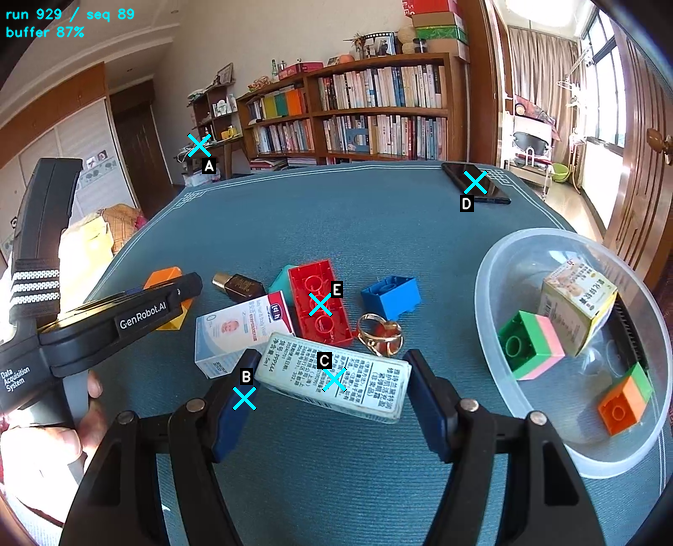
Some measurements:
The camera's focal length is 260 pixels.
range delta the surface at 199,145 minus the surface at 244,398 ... 72.7 inches
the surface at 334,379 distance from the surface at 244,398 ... 1.4 inches
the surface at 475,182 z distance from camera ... 13.9 inches
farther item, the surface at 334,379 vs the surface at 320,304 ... The surface at 320,304
